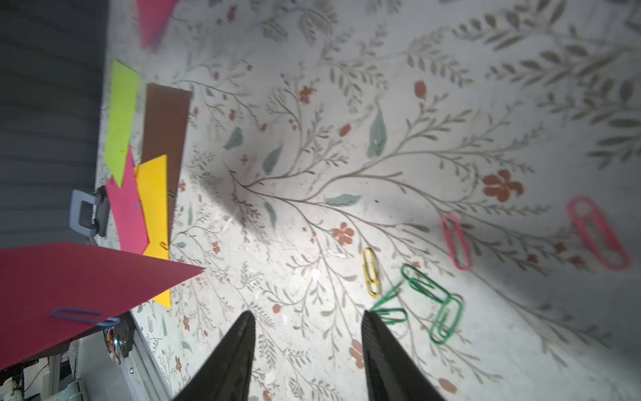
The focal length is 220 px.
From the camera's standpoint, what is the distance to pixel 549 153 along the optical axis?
0.10m

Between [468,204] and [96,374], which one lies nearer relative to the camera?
[468,204]

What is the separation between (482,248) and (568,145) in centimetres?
5.3

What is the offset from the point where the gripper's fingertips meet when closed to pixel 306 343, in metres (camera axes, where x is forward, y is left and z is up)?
(0.083, 0.004, -0.057)

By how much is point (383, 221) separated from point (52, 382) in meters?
1.57

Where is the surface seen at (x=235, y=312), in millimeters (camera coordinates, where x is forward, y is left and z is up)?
(231, 77, -111)

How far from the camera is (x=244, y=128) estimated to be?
0.22 m

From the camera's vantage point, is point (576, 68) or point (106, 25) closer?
point (576, 68)

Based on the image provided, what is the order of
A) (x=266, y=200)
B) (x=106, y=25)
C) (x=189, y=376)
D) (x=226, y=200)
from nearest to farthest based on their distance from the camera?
(x=266, y=200) < (x=226, y=200) < (x=189, y=376) < (x=106, y=25)

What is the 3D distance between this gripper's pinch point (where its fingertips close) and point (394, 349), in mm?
36

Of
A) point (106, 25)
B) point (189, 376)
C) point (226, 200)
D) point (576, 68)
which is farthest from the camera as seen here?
point (106, 25)

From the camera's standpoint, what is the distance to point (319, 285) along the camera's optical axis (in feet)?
0.56

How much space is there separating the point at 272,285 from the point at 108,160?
538 mm

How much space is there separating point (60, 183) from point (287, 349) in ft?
2.47

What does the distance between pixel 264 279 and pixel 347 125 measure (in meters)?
0.14

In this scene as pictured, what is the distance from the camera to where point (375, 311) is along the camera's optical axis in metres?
0.14

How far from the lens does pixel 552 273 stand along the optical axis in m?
0.10

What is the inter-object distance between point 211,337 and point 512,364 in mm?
270

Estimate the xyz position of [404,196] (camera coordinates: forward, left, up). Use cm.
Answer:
(13.5, -5.7, 0.0)

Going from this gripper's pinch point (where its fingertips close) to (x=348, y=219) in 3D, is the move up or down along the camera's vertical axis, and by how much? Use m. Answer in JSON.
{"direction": "up", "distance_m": 0.036}

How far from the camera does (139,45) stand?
39.6 cm

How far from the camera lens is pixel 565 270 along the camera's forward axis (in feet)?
0.32

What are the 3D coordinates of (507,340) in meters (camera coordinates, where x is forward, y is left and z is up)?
(0.107, -0.094, -0.064)

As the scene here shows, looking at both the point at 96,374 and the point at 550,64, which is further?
the point at 96,374

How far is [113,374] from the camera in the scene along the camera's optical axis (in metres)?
0.48

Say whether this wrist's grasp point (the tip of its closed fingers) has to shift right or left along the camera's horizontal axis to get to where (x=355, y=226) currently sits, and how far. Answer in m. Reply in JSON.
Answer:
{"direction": "right", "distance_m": 0.030}

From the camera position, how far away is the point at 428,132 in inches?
5.01
